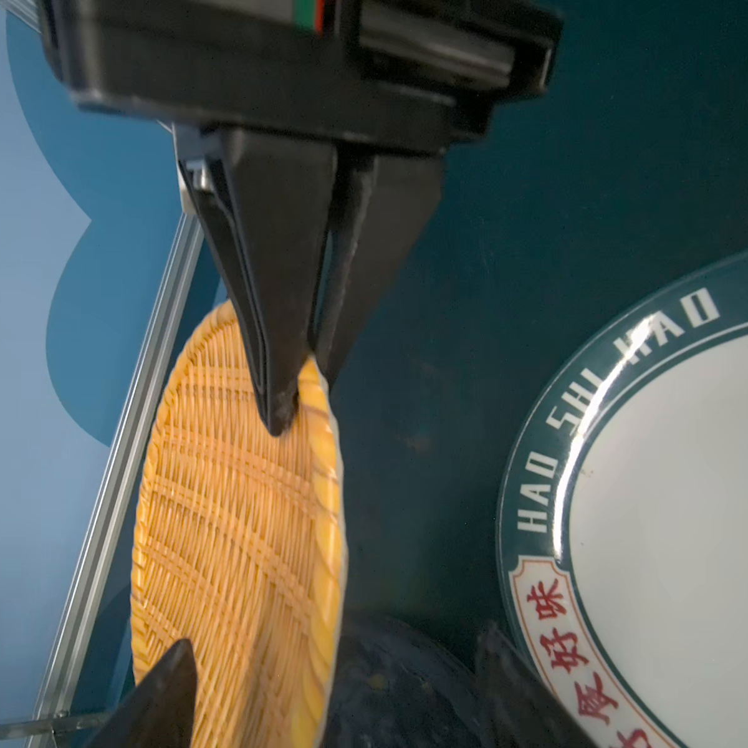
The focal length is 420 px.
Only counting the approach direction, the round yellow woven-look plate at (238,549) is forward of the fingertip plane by 64 mm.
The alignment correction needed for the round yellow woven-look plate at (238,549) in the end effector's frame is 35 mm left and 31 mm down.
